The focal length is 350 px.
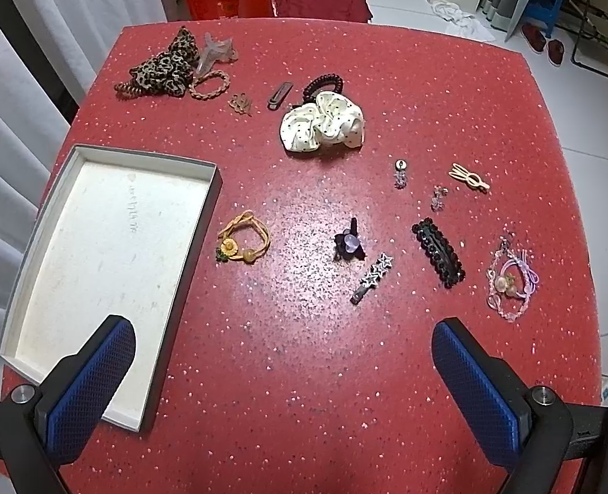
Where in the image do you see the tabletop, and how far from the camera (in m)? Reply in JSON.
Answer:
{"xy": [277, 428], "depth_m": 0.312}

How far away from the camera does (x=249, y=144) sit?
417 millimetres

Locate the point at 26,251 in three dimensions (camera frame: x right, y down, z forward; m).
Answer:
(-0.328, 0.013, 0.328)

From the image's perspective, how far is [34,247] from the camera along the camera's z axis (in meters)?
0.337

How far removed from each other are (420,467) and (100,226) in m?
0.443

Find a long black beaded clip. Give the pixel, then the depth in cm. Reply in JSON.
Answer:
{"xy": [437, 252], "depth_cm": 37.0}

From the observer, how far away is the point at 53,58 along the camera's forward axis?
1.797ft

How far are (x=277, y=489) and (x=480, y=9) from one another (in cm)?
209.4

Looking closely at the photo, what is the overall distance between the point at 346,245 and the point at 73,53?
2.315 feet

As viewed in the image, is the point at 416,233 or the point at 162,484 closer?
the point at 162,484

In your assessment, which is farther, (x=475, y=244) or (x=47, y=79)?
(x=47, y=79)

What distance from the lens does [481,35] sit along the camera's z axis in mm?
1322

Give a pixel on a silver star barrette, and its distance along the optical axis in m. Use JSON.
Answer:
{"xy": [373, 277], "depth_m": 0.360}

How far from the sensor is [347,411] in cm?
31.9

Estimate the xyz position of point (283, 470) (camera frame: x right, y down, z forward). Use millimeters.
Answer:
(-17, 219, 297)

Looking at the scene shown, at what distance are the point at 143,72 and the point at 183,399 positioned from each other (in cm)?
43.2

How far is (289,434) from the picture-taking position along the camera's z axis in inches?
12.20

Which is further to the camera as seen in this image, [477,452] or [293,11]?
[293,11]

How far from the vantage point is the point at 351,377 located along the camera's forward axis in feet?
1.084

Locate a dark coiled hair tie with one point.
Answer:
(323,83)

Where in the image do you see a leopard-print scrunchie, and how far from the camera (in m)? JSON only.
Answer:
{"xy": [163, 66], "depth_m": 0.426}

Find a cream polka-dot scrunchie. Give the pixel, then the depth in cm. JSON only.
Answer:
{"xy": [323, 122], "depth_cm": 37.6}

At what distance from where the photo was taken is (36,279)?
34.7cm
